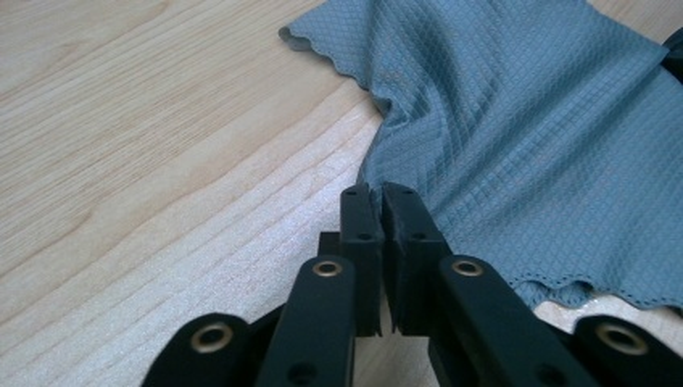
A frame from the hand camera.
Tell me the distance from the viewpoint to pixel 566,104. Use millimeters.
118 mm

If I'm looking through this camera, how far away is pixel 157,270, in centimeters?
10.7 cm

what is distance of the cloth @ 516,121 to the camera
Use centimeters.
11.4 cm

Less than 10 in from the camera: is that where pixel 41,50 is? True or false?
true

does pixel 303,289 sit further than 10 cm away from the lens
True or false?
false

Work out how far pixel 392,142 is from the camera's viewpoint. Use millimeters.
114 mm

